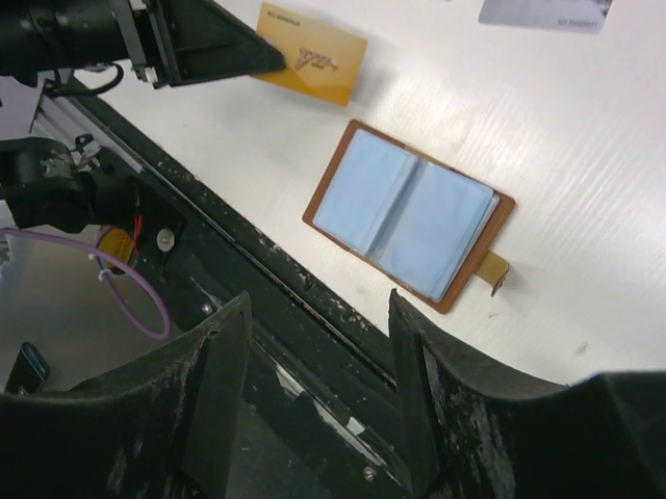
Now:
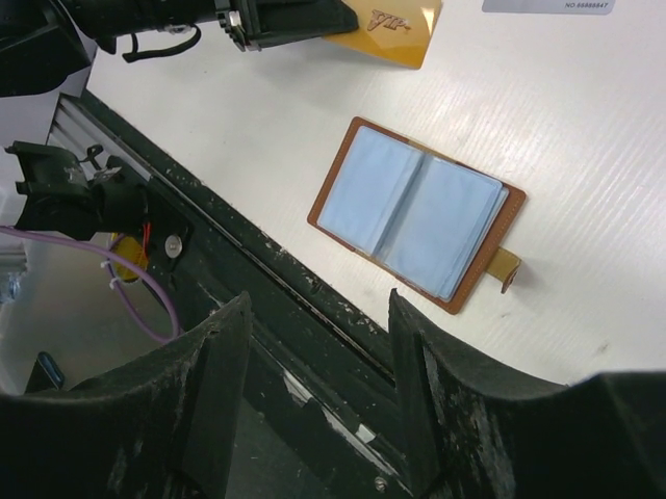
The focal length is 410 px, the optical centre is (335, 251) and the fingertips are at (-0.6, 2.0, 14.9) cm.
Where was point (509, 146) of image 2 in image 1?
[500, 154]
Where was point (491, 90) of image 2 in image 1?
[485, 100]
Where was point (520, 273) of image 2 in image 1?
[509, 277]
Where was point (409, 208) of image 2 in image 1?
[403, 211]
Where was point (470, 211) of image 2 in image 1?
[462, 216]
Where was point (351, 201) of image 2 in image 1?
[346, 202]
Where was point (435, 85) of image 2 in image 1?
[431, 92]
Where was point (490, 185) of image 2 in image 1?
[482, 192]
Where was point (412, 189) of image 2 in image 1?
[406, 193]
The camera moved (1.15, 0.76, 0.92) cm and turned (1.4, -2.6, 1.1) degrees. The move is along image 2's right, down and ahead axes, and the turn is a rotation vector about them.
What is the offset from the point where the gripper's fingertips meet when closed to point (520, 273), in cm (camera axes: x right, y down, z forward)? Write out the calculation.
In image 1: (509, 277)
Lens distortion: small, but the parallax is too slight for a reliable depth
Depth by eye ≈ 28.9 cm
Right of the camera = (x − centre x) × depth / focal length = (520 − 335) × 28.9 / 410 = 13.0 cm
Down from the camera = (y − centre y) × depth / focal length = (273 − 251) × 28.9 / 410 = 1.6 cm
Offset = (right, down, depth) − fingertips = (13.0, 1.6, 28.9) − (-0.6, 2.0, 14.9) = (13.6, -0.4, 14.0) cm
Between the fingers? no
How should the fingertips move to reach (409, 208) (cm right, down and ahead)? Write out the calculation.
In image 1: (403, 211)
Lens distortion: small
Corrected for the turn = (403, 211) rotated by (-1.4, 2.6, -1.1) degrees = (421, 219)
Shift in x = 421 − 409 = 12 px
Pixels from centre = 421 − 335 = 86 px
Depth = (focal length × move right − pixels from centre × move ahead) / shift = (410 × 1.15 − 86 × 0.92) / 12 = (471.5 − 79.12) / 12 = 392.38 / 12 = 32.7 cm
Right of the camera = (x − centre x) × depth / focal length = (409 − 335) × 32.7 / 410 = 5.9 cm
Down from the camera = (y − centre y) × depth / focal length = (208 − 251) × 32.7 / 410 = -3.4 cm
Offset = (right, down, depth) − fingertips = (5.9, -3.4, 32.7) − (-0.6, 2.0, 14.9) = (6.5, -5.4, 17.8) cm
Between the fingers? no
